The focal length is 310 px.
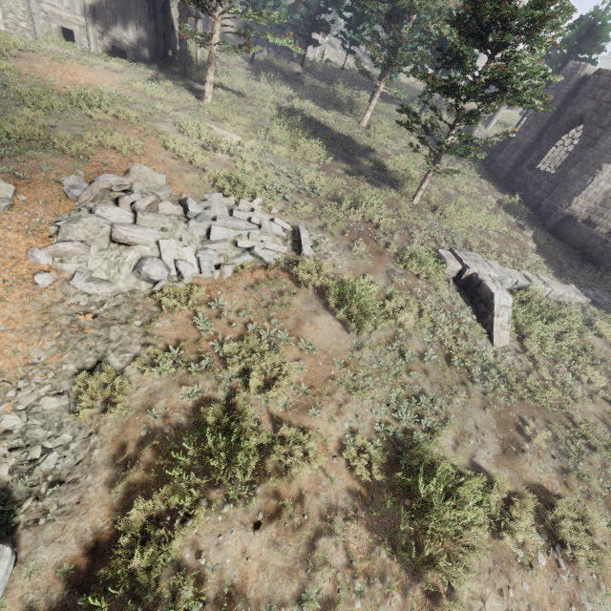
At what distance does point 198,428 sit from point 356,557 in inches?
117

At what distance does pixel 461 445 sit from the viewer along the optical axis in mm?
6227

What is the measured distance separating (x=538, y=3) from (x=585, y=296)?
984 centimetres

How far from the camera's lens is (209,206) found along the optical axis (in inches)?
325

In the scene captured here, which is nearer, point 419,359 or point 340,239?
point 419,359

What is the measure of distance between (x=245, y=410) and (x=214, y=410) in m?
0.54

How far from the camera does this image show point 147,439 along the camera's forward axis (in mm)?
4609

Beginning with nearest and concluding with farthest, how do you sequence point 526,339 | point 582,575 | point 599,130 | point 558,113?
point 582,575
point 526,339
point 599,130
point 558,113

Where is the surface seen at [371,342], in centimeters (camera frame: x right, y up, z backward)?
(155, -86, -715)

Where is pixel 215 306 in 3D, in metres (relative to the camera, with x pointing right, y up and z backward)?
(-1.90, -0.03, -6.44)

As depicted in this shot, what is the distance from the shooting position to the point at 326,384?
19.9ft

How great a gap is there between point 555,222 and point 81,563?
71.0 feet

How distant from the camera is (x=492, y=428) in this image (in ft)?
22.0

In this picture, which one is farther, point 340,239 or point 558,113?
point 558,113

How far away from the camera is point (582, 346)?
945 cm

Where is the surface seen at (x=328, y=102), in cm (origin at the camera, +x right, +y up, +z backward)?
(173, 1498, -2256)

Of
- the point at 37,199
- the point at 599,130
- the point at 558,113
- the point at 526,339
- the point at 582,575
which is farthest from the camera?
the point at 558,113

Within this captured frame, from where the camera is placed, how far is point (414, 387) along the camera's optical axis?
661cm

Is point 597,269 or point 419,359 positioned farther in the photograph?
point 597,269

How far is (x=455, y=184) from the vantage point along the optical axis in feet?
52.3

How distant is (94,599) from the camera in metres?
3.40

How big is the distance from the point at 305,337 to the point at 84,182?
6.63 metres

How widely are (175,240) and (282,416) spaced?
4.56 m
